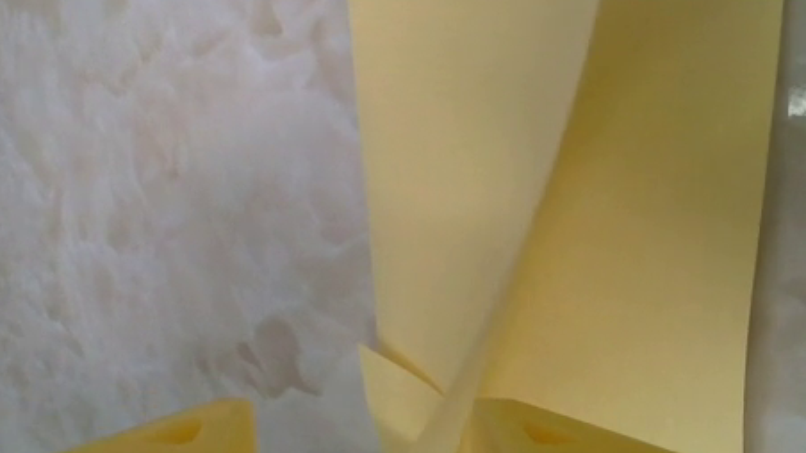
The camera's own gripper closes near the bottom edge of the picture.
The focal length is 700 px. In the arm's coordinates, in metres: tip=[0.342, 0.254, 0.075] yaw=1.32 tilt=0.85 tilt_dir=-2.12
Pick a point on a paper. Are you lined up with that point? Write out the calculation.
Paper: at (616, 329)
Spot straight below the gripper: (610, 295)
Gap right in the picture ≈ 0.002 m
Gap up in the picture ≈ -0.007 m
Picture right, in the arm's axes = (cos(yaw), sin(yaw)) = (cos(1.32), sin(1.32)) = (0.248, 0.969)
Picture up, in the arm's axes = (-sin(yaw), cos(yaw)) = (-0.969, 0.248)
Move = gap right * picture right + gap up * picture up = 0.002 * (0.248, 0.969) + (-0.007) * (-0.969, 0.248) = (0.007, 0.000) m
Target = tip + move = (0.342, 0.254) + (0.007, 0.000) = (0.349, 0.254) m
Distance to move = sqrt(0.007^2 + 0.000^2) = 0.007 m
Lined up (within 0.02 m)? 0.007 < 0.02, so yes
